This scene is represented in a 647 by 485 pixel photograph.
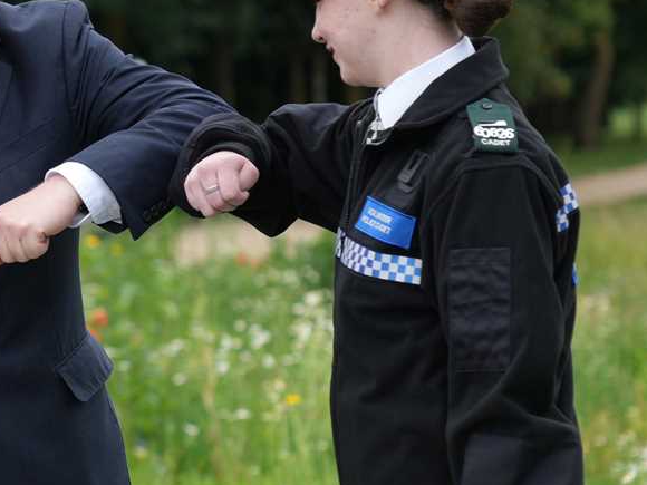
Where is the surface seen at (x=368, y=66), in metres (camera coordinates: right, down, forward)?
(0.07, -0.28, 3.08)

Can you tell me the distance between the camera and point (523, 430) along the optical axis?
286cm

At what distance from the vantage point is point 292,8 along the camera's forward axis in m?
36.7

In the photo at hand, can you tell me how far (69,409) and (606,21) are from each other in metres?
40.9

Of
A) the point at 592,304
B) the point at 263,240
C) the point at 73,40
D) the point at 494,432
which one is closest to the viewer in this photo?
the point at 494,432

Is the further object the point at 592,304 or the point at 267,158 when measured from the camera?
the point at 592,304

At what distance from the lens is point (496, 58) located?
3.10 metres

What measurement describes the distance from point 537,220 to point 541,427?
0.31 m

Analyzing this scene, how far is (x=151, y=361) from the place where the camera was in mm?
9105

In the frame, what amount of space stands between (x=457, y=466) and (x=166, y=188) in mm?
738

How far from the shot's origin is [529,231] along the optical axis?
286 centimetres

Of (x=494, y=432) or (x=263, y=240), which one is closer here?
(x=494, y=432)

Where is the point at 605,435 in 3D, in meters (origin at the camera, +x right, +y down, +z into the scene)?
(1.23, 0.85, 8.56)

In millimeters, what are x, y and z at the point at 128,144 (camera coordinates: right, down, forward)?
(-328, -166, 3246)

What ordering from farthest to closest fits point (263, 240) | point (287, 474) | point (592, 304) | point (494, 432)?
point (263, 240), point (592, 304), point (287, 474), point (494, 432)

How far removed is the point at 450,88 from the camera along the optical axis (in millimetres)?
2989

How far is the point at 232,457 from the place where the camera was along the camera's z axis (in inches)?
320

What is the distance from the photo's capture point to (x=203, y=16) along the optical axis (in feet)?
107

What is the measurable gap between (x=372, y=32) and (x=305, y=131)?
0.42m

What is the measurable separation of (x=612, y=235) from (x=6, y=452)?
49.2 ft

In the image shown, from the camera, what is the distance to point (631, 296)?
13.4m

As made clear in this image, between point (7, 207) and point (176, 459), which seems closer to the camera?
point (7, 207)

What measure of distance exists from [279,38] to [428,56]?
34.7 metres
